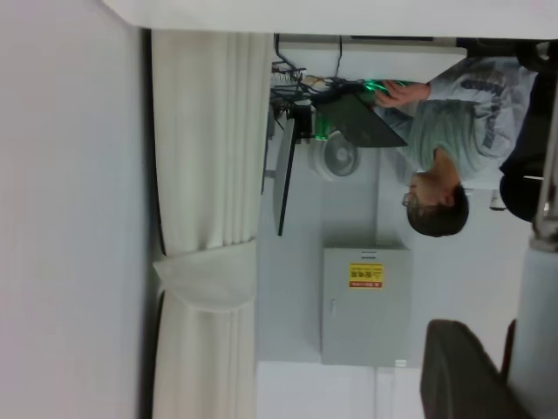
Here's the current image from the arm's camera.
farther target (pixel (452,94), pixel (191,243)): pixel (452,94)
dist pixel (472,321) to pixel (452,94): 7.6 ft
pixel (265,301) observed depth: 12.1 ft
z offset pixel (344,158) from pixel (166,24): 8.4 ft
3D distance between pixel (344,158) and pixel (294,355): 4.7 ft
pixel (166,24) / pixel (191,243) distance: 1.1 ft
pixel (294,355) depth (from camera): 12.2 ft
